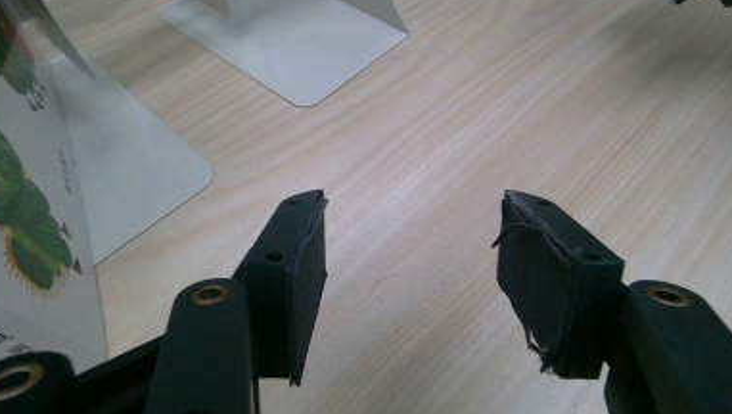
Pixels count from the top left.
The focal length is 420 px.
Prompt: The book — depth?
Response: 5.1 inches

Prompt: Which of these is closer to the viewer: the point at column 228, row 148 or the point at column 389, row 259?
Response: the point at column 389, row 259

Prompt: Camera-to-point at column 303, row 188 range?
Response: 7.2 inches

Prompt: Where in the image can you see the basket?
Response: no basket in view

